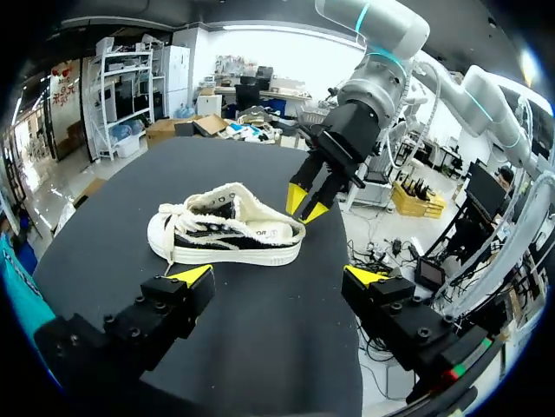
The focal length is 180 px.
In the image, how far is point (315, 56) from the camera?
131.93 inches

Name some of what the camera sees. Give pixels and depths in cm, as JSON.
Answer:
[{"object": "shoe", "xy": [225, 229], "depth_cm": 21.8}]

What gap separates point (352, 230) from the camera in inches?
59.92

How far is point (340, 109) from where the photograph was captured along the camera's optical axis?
9.01 inches

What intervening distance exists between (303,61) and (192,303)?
16.191 feet

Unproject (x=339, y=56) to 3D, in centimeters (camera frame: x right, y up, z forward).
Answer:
(147.6, 360.0, 324.8)

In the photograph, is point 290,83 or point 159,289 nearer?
point 159,289

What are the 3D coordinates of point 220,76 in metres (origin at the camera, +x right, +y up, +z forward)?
(-1.548, 3.370, 3.808)

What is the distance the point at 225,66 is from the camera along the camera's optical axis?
11.966 feet

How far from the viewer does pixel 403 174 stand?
2.618 m

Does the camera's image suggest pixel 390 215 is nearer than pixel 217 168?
No

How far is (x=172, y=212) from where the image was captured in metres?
0.238

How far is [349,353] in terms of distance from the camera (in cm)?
17.5

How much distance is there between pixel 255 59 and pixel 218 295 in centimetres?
502.7

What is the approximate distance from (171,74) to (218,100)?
1.290 meters

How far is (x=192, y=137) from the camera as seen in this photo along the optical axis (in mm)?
695

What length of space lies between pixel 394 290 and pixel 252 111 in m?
1.668
